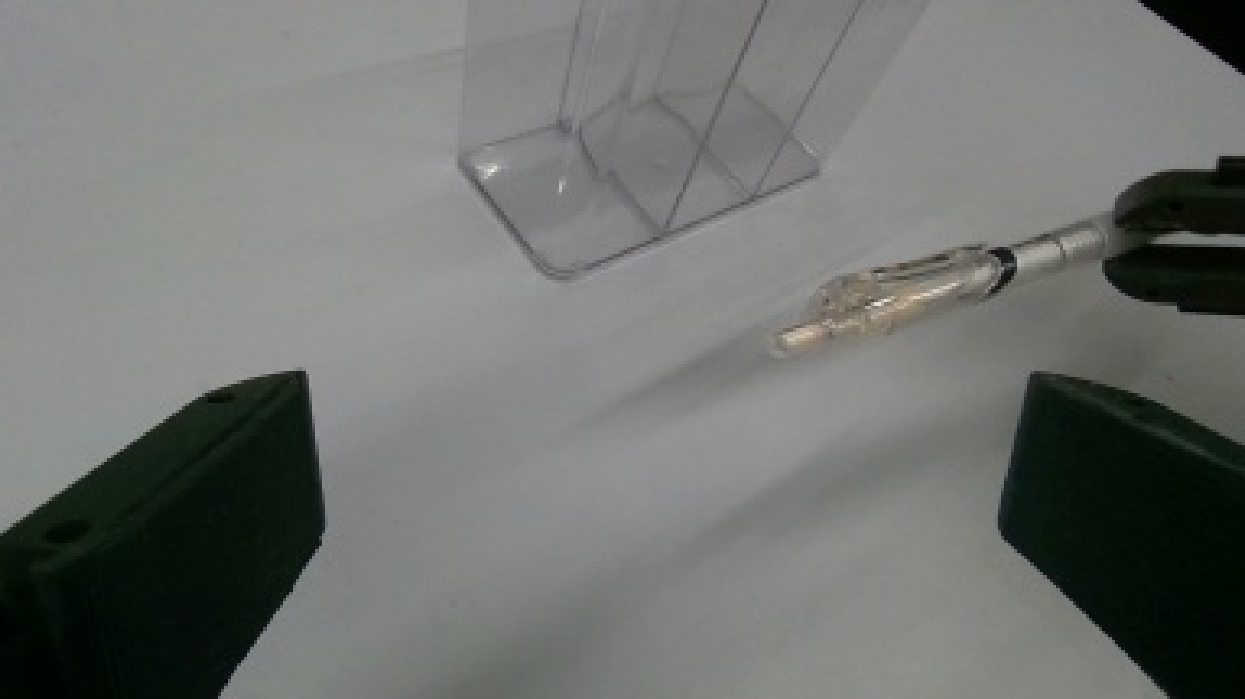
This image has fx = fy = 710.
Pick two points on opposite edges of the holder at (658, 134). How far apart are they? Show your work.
True size ≈ 12.7 cm
Opposite edges: (463, 139), (837, 139)
Apparent size = 837 - 463 = 374 px
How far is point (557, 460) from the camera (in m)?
0.18
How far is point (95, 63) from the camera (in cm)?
21.2
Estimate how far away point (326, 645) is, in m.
0.14
